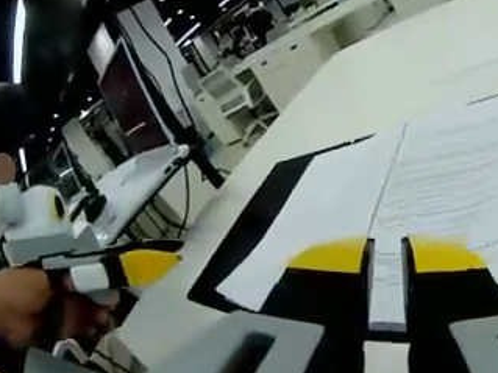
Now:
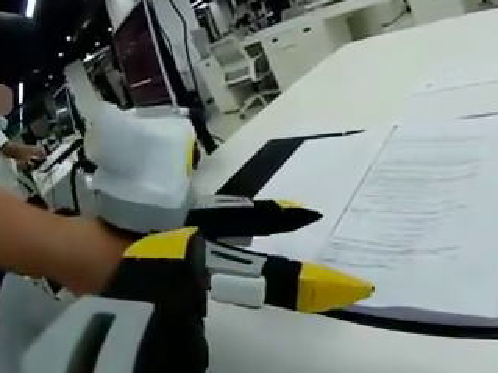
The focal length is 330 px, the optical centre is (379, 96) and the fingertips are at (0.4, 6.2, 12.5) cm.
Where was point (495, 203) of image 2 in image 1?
out of view
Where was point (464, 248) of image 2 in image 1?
out of view
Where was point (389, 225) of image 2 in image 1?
[425, 229]
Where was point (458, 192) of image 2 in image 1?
[490, 180]
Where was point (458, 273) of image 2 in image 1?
out of view
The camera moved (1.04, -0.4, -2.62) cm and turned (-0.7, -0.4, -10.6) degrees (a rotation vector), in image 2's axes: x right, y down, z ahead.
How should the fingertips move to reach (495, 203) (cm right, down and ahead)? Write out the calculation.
Same point in image 1: out of view, so can't triangulate
Estimated depth ≈ 28.5 cm
Right of the camera ≈ 10.9 cm
Down from the camera ≈ 10.0 cm
From the fingertips = (right, down, depth) − fingertips = (10.9, 10.0, 28.5) − (0.4, 6.2, 12.5) = (10.5, 3.8, 16.0) cm
Between the fingers? no
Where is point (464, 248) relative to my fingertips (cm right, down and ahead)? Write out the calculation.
Same point in image 1: out of view, so can't triangulate
Estimated depth ≈ 24.9 cm
Right of the camera ≈ 7.1 cm
Down from the camera ≈ 12.7 cm
From the fingertips = (right, down, depth) − fingertips = (7.1, 12.7, 24.9) − (0.4, 6.2, 12.5) = (6.7, 6.5, 12.4) cm
Between the fingers? no
